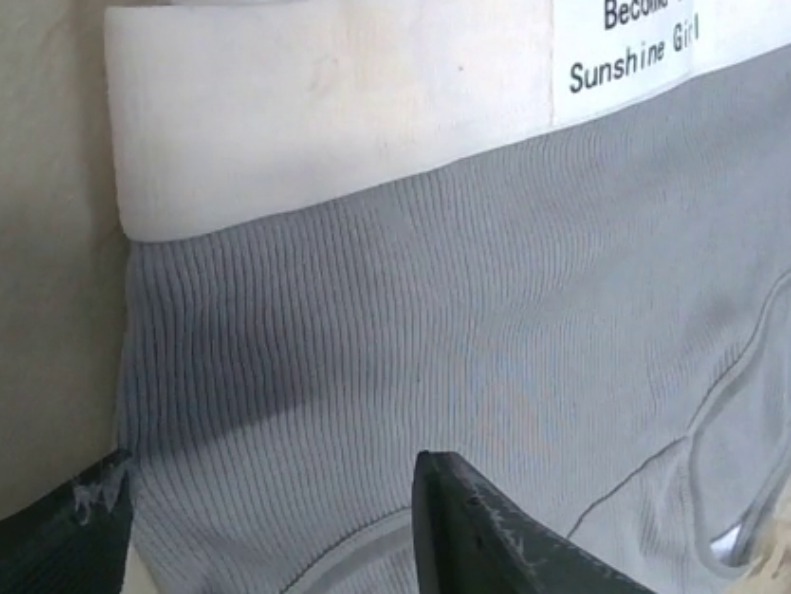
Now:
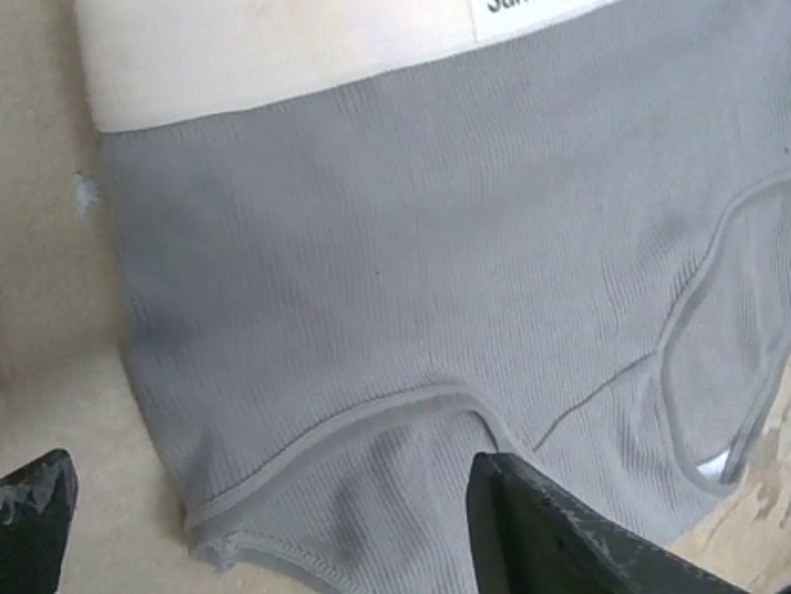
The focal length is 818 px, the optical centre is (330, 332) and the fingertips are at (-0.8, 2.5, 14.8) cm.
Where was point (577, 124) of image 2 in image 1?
[642, 209]
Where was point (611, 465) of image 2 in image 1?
[631, 555]
